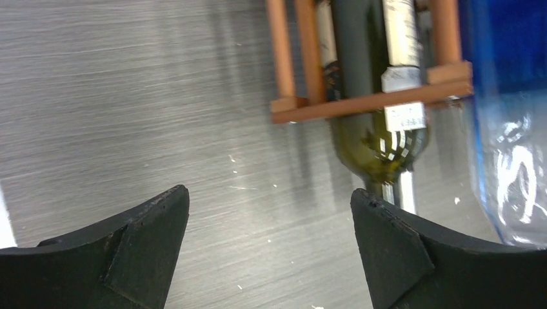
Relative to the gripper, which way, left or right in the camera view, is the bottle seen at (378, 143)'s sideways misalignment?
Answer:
right
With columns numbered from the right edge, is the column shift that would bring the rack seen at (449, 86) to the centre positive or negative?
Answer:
positive
